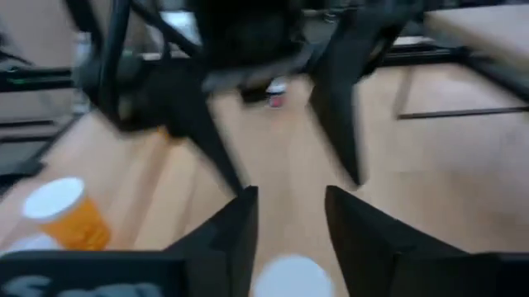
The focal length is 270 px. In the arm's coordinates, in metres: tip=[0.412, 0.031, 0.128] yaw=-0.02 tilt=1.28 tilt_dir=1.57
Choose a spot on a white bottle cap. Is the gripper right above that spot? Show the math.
White bottle cap: pixel (294, 279)
Where the gripper would land: (292, 283)
Gap right in the image: about 0.001 m
Gap up in the image: about 0.002 m
Image right, in the arm's axes = (cos(yaw), sin(yaw)) = (cos(-0.02), sin(-0.02)) = (1.000, -0.020)
Image up, in the arm's axes = (-sin(yaw), cos(yaw)) = (0.020, 1.000)
Move = gap right * image right + gap up * image up = 0.001 * (1.000, -0.020) + 0.002 * (0.020, 1.000) = (0.001, 0.002) m
Goal = tip + move = (0.412, 0.031) + (0.001, 0.002) = (0.413, 0.033) m
Distance to move = sqrt(0.001^2 + 0.002^2) = 0.002 m
Lined up (within 0.02 m)? 0.002 < 0.02, so yes
